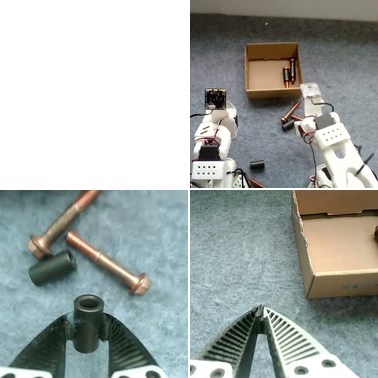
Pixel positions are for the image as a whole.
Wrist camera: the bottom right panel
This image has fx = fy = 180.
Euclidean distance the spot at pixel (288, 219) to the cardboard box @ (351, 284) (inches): 5.6
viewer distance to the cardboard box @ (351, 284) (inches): 6.9
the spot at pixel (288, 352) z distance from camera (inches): 3.5
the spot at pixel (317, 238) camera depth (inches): 9.6
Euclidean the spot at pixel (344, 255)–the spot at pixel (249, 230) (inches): 5.4
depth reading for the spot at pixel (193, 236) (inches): 9.8
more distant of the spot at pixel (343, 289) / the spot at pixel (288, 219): spot at pixel (288, 219)
